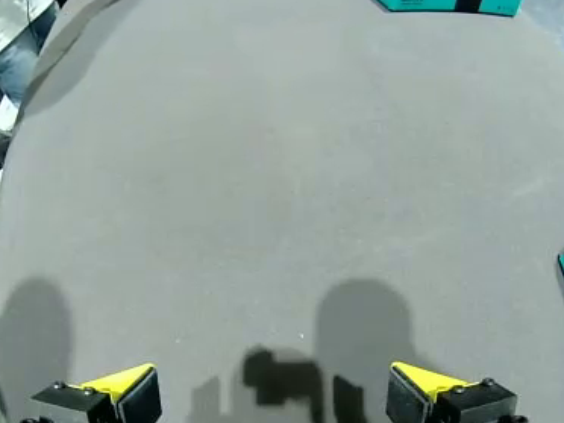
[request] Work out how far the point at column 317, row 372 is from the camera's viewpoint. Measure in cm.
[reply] 21 centimeters.
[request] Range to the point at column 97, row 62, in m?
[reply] 0.41 meters.
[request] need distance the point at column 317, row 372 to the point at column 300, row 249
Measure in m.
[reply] 0.10 meters.
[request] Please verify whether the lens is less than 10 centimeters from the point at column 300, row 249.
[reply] Nope.
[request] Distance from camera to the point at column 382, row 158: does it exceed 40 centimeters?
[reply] Nope.
